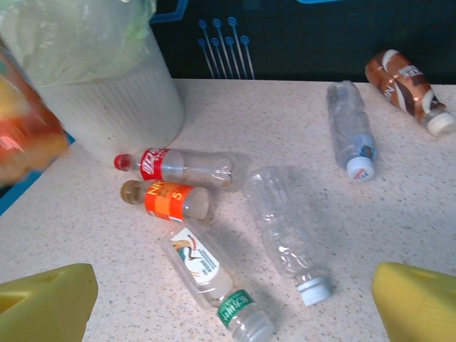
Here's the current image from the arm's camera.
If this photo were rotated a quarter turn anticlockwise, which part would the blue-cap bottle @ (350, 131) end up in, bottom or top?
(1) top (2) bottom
(1)
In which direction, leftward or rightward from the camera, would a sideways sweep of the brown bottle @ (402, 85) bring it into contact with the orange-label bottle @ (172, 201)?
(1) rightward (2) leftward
(2)
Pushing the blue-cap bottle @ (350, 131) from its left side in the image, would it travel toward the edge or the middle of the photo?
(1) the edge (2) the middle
(1)
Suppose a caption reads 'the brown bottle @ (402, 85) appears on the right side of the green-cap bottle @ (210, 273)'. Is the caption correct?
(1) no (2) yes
(2)
